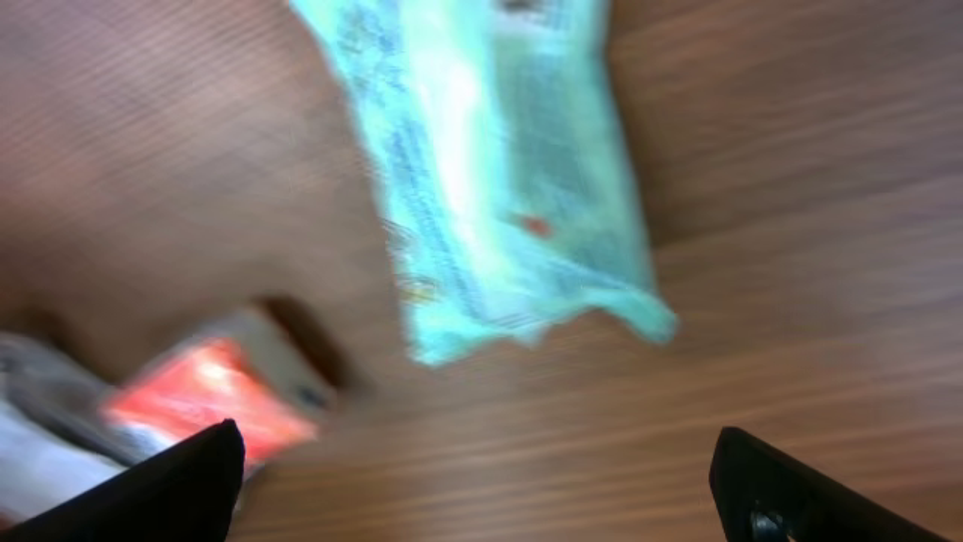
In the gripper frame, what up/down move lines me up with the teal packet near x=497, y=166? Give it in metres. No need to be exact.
up 0.04

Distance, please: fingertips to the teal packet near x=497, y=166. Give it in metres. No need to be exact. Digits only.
0.08

